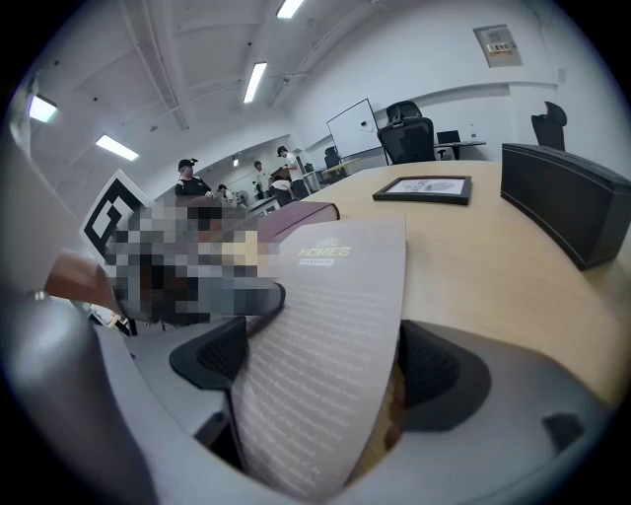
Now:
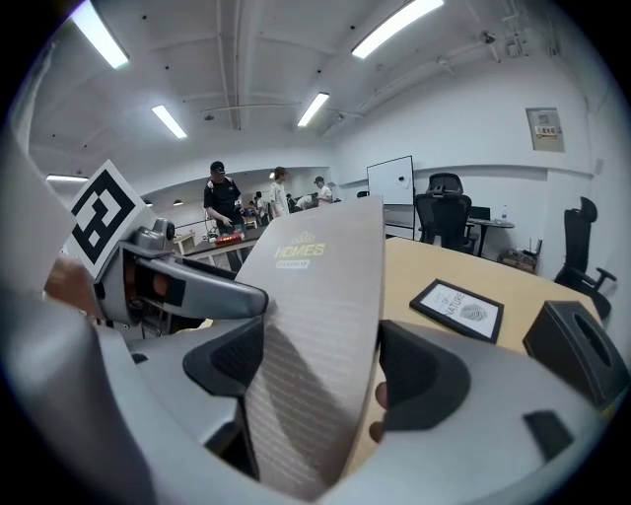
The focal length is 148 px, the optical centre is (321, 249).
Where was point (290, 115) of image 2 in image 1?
[234, 96]
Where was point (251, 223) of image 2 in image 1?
[230, 214]
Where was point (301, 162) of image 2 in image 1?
[259, 138]
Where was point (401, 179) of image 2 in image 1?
[364, 124]
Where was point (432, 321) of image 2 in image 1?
[399, 201]
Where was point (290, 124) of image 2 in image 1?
[236, 104]
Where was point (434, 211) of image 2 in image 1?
[402, 144]
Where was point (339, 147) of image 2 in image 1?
[294, 111]
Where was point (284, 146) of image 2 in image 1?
[237, 128]
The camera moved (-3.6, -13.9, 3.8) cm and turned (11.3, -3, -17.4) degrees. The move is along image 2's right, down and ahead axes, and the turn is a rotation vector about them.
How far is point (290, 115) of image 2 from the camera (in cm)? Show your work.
Match in image 1: (234, 96)
Lens distortion: too large to triangulate
Estimated depth ≈ 310.5 cm
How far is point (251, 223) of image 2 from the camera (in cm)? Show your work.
Match in image 1: (230, 214)
Lens distortion: too large to triangulate
Estimated depth ≈ 435.8 cm
